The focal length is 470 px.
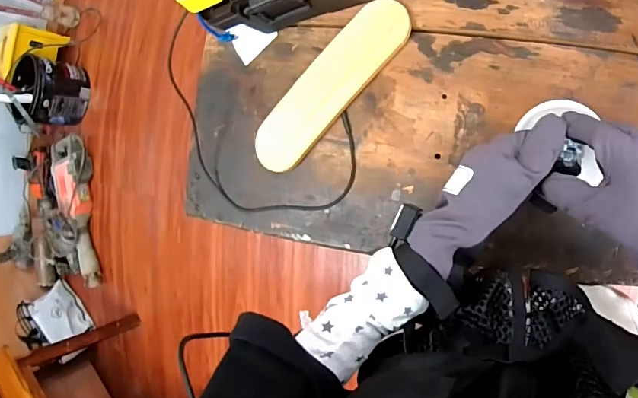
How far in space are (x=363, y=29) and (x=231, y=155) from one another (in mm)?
273

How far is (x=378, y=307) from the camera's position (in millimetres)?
384

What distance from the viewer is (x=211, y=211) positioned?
0.734m

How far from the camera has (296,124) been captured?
65.3 cm

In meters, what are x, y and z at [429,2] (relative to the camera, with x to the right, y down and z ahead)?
(0.138, -0.263, 0.576)

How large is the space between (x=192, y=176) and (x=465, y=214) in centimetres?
49.6

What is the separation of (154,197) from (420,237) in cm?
160.3

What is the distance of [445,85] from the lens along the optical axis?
0.579 meters

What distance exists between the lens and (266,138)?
673 mm

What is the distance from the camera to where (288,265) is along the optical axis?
1.577 meters

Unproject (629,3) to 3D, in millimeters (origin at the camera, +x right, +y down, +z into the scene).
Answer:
(388, -256, 466)

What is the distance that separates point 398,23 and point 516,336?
41.7 centimetres

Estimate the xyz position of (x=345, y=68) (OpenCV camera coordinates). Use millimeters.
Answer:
(32, -173, 613)

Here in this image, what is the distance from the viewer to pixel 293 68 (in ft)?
2.173

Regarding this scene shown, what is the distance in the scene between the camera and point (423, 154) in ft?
1.953

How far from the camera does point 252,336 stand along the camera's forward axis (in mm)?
360
